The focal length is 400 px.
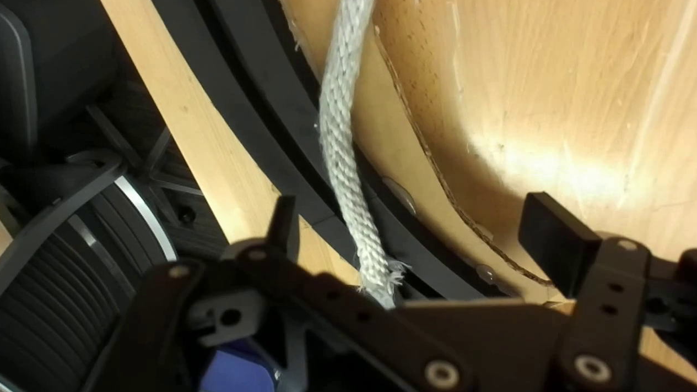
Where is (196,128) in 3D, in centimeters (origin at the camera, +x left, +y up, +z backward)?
(15.9, 7.1, -42.5)

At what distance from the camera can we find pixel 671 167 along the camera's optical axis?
1.003 ft

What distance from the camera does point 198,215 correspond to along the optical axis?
1904mm

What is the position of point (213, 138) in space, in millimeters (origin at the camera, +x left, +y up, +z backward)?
(141, 60, -425)

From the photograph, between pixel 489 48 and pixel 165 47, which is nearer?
pixel 489 48

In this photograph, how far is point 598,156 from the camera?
12.51 inches

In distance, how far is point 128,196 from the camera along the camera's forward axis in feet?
5.29

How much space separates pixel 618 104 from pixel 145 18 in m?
0.40

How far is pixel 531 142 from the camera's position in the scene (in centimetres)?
32.8

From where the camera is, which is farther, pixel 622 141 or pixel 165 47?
pixel 165 47

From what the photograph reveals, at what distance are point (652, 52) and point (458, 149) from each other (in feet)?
0.48

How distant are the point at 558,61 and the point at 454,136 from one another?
0.09 meters

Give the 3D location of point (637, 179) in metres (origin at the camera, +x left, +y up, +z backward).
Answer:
(-0.227, 0.013, -0.318)

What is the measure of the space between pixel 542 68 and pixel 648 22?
6.5 cm

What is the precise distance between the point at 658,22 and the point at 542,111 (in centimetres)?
8.6

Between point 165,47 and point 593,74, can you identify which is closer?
point 593,74

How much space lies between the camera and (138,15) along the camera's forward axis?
1.208 feet

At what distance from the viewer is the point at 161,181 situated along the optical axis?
5.808ft

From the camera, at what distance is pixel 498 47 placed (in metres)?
0.30

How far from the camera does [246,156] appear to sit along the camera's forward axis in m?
0.42

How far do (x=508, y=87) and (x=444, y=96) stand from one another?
0.05m
